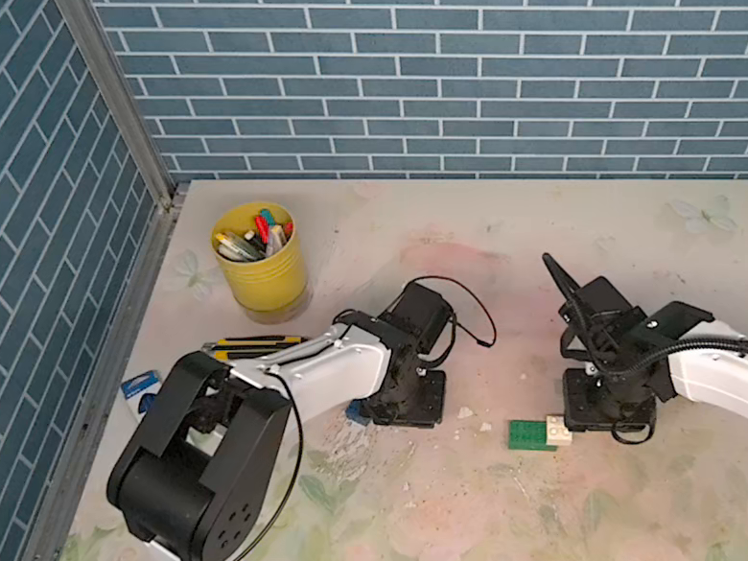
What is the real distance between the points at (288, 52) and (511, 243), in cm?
45.9
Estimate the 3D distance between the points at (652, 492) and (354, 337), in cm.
47.0
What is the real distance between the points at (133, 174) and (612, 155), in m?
0.81
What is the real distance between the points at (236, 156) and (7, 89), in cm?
40.2
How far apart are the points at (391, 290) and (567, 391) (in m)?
0.39
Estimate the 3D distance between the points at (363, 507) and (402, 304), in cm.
28.2
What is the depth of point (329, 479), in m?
0.90
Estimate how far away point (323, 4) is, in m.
1.00
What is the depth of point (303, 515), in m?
0.87
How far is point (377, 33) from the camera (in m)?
1.04
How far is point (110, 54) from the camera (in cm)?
104.9
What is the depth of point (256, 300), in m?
1.03
